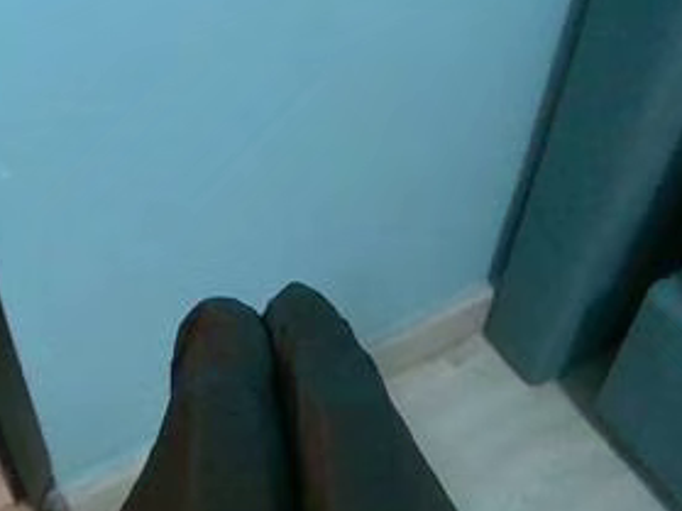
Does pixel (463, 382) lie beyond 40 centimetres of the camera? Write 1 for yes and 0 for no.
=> 1
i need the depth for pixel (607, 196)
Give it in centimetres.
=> ~72.5 centimetres
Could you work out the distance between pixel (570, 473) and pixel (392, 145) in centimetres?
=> ~36.9 centimetres
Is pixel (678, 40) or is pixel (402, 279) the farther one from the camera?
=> Pixel (402, 279)
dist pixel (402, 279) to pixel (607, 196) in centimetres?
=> ~17.0 centimetres
